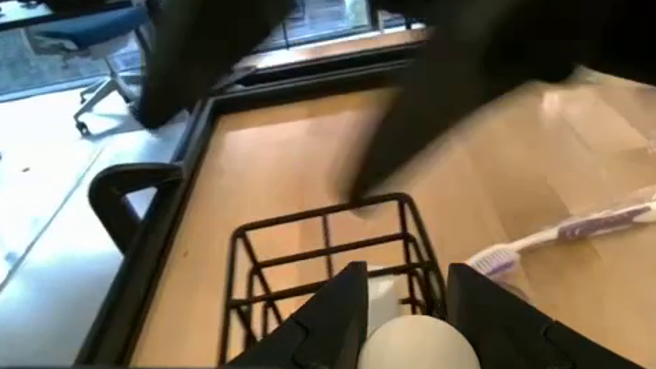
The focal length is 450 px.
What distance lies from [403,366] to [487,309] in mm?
19

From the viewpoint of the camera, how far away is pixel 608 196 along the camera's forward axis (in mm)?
295

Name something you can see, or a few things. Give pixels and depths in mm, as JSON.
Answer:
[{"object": "white-capped tube", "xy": [416, 364], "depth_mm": 79}]

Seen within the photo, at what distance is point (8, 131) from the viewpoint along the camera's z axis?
2892 millimetres

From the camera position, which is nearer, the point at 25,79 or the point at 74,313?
the point at 74,313

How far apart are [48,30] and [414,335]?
266.9 centimetres

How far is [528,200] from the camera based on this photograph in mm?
309

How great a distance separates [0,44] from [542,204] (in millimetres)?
3629

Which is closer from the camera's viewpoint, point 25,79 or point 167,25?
point 167,25

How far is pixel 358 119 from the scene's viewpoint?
45.4 cm

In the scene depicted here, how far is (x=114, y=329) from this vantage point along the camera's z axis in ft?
0.879

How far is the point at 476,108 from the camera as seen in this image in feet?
0.342

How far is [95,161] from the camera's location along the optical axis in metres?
2.362

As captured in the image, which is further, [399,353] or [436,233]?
[436,233]

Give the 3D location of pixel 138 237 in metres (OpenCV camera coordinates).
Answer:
(-0.138, 0.039, 0.336)

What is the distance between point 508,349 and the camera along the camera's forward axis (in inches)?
2.59

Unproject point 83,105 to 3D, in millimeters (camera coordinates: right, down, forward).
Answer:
(-1445, -466, 2776)

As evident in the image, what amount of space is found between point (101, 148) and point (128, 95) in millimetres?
431
